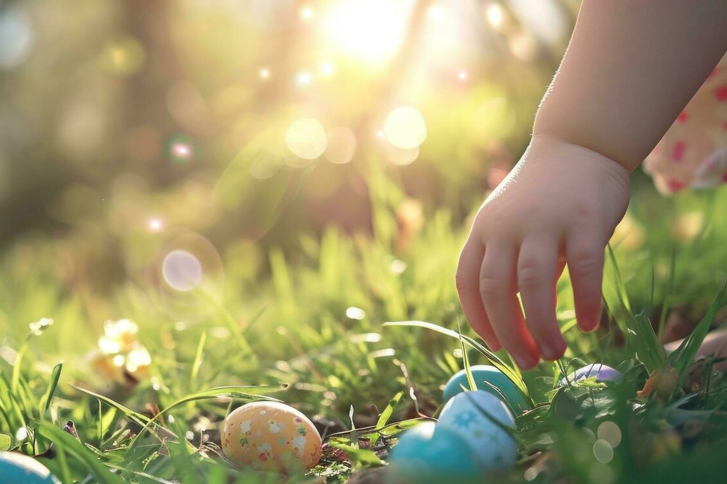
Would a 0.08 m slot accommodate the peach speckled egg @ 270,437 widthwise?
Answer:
Yes
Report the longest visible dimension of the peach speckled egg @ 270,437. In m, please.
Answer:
The longest measurement of the peach speckled egg @ 270,437 is around 0.056 m.
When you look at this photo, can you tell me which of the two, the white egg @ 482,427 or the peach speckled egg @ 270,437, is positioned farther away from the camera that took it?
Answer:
Measured from the camera, the farther of the white egg @ 482,427 and the peach speckled egg @ 270,437 is the peach speckled egg.
